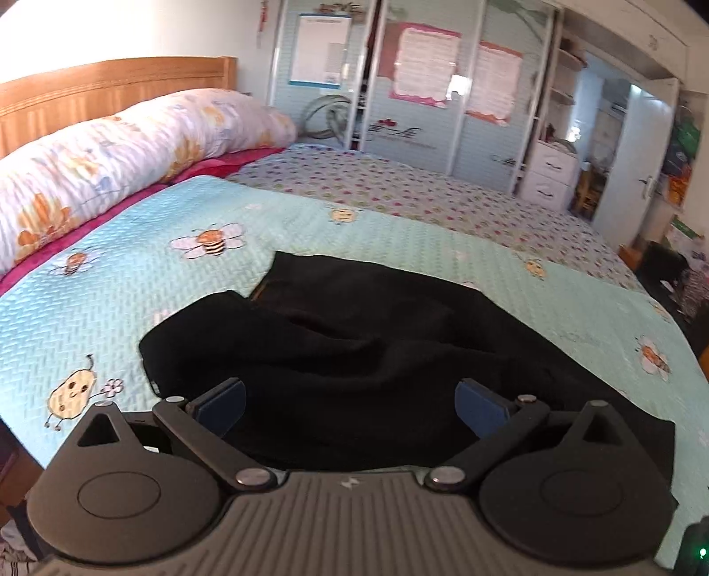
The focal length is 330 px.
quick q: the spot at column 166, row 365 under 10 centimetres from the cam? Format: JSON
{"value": false}
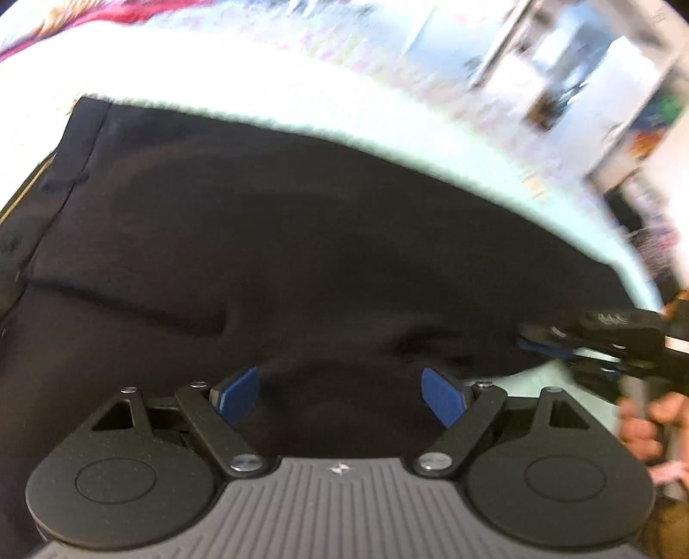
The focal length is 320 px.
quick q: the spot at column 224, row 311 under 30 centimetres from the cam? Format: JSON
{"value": true}
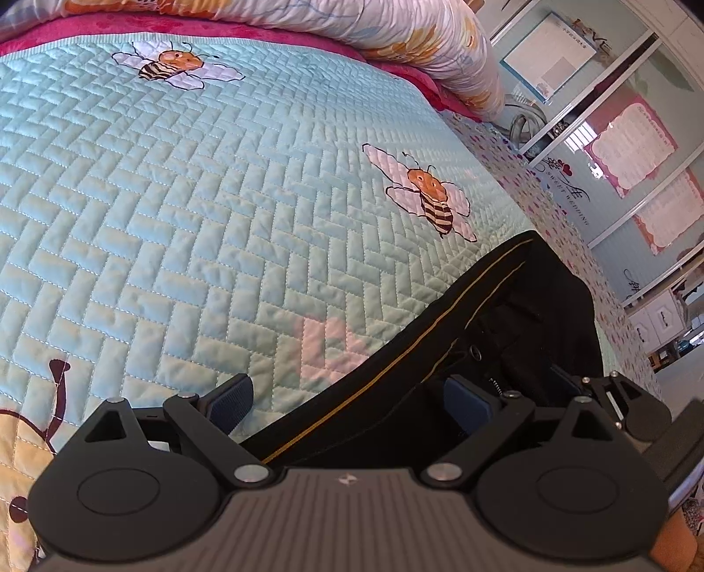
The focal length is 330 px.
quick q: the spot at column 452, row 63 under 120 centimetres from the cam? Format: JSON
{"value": true}
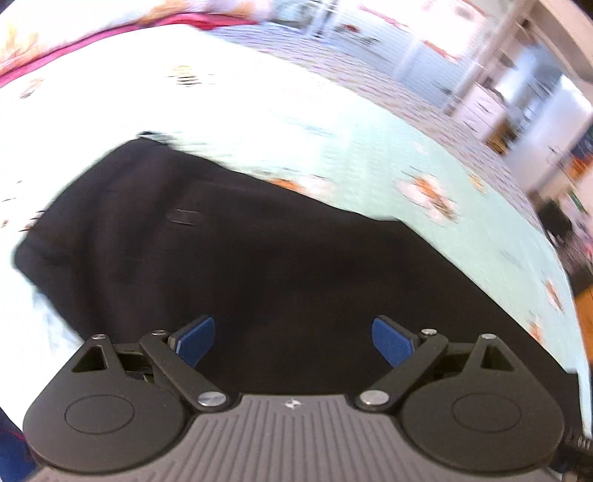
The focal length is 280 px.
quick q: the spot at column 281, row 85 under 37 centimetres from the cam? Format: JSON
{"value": false}
